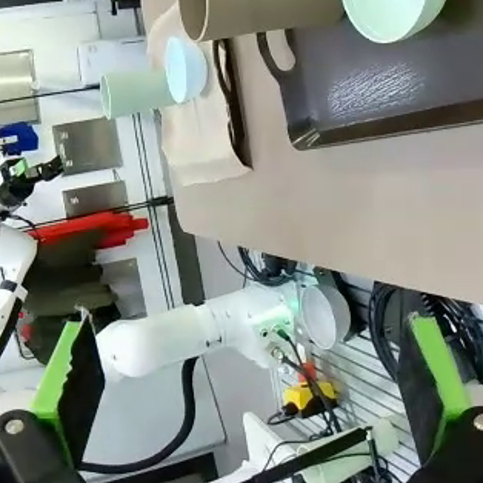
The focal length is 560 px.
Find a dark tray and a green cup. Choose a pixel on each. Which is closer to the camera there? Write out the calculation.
Dark tray: pixel (482, 65), depth ≈ 41.2 cm
Green cup: pixel (129, 93), depth ≈ 101.6 cm
Compare the depths: 41.2 < 101.6
Answer: dark tray
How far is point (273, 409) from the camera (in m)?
3.467
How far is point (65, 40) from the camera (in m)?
4.309
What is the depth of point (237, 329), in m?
1.119
